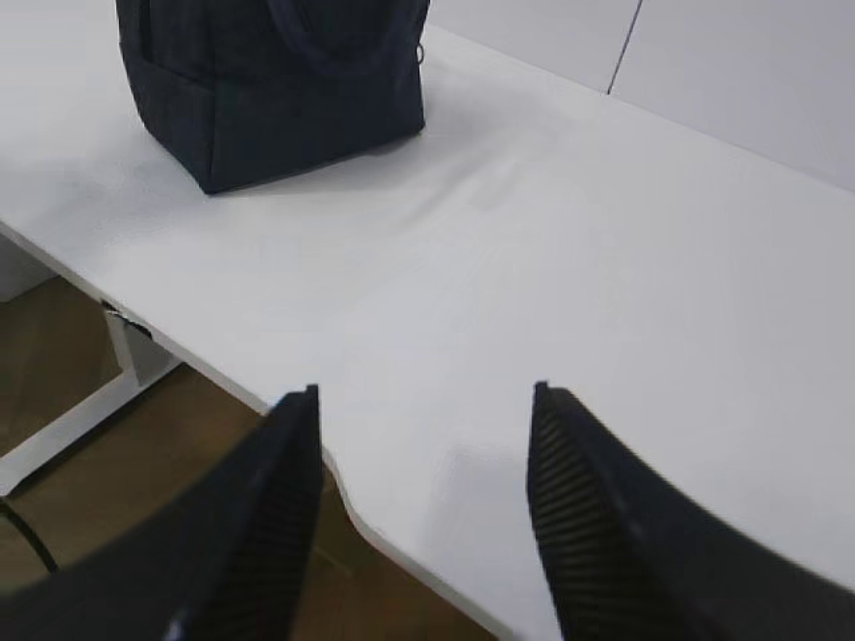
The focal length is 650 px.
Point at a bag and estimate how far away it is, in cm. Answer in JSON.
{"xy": [257, 90], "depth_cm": 49.1}
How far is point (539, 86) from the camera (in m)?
0.762
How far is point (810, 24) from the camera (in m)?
0.612
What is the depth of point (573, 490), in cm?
9.5
